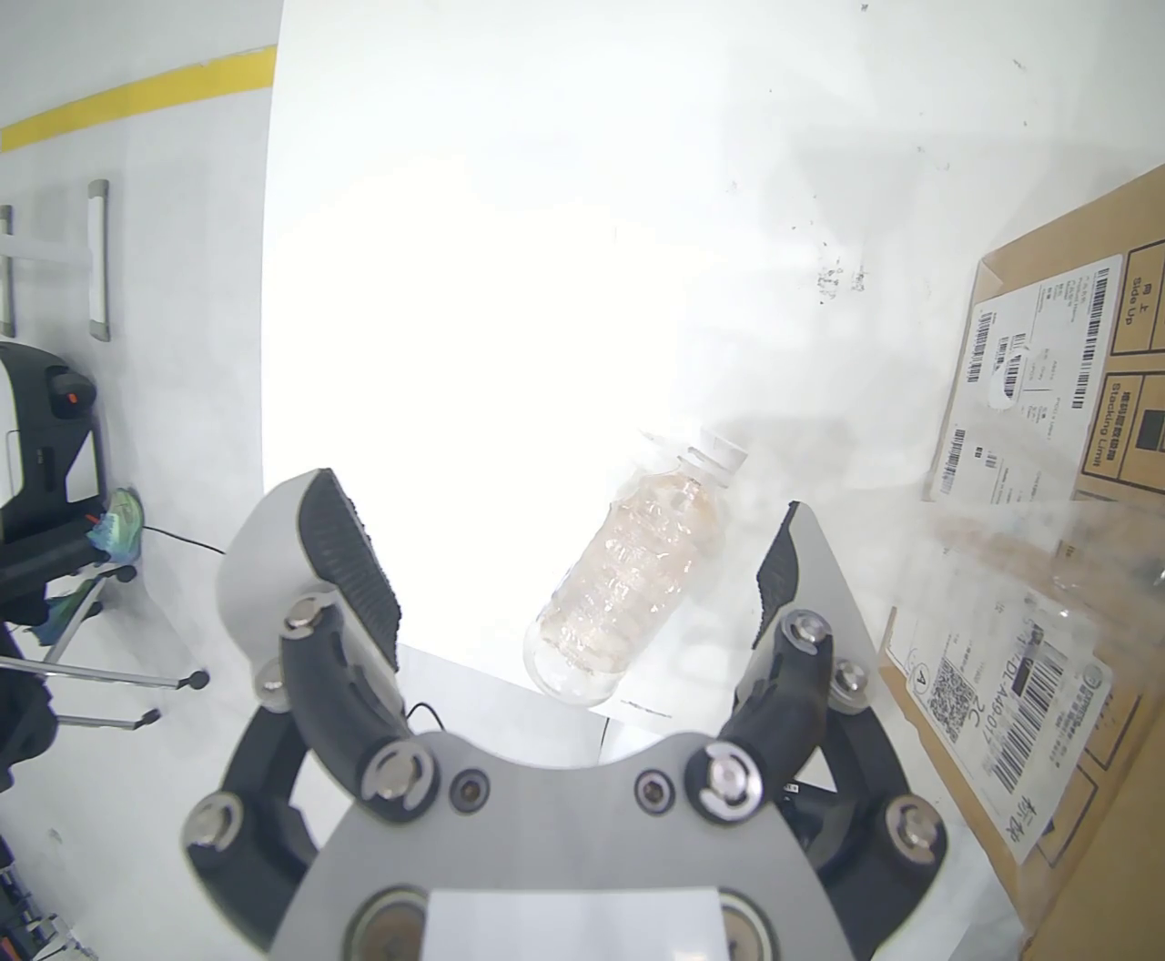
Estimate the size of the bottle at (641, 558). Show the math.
Physical span ≈ 21.4 cm
Opposite edges: (545, 691), (727, 441)
Span in the image = √((727 − 545)² + (691 − 441)²) = 309 px
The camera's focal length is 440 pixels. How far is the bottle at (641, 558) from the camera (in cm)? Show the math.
Depth = focal length × physical span ÷ span in the image = 440 × 21.4 ÷ 309 = 30.5 cm
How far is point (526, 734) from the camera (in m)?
1.094
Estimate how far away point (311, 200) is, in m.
0.310
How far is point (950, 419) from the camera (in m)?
0.212
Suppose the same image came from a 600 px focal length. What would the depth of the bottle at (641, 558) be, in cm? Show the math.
Depth = focal length × physical span ÷ span in the image = 600 × 21.4 ÷ 309 = 41.6 cm
